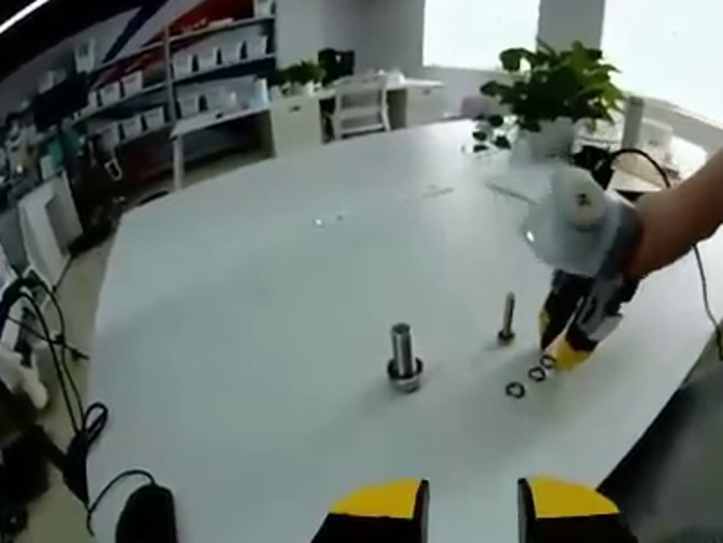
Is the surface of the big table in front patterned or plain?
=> Plain white
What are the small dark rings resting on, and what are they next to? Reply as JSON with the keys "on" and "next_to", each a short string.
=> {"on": "white table", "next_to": "yellow-tipped gripper held by a person"}
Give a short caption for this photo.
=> Hand-held gripper reaching for small rings
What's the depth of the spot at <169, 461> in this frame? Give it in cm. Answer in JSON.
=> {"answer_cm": 31.7}
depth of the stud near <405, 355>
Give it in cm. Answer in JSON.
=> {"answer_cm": 33.8}
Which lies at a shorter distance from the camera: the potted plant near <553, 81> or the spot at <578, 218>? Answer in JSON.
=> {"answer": "spot at <578, 218>"}
